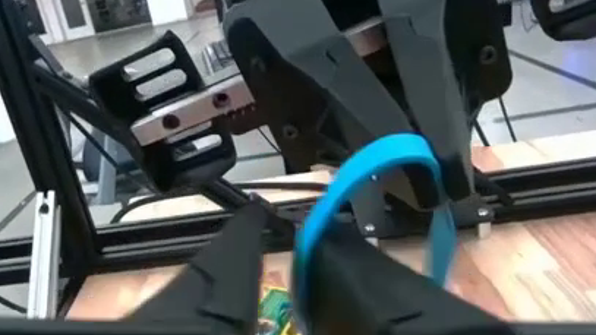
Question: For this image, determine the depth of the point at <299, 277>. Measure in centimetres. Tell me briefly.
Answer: Measured from the camera, the point at <299, 277> is 10.2 cm away.

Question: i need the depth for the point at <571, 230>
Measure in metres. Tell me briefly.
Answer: The point at <571, 230> is at a depth of 0.479 m.

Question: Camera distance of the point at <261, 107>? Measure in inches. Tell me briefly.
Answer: The point at <261, 107> appears at a camera distance of 5.8 in.

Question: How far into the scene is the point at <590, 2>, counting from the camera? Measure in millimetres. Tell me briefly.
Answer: The point at <590, 2> appears at a camera distance of 164 mm.

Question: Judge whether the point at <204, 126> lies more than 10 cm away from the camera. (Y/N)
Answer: Y

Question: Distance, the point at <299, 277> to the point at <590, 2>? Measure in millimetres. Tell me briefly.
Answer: From the point at <299, 277> to the point at <590, 2> it is 136 mm.

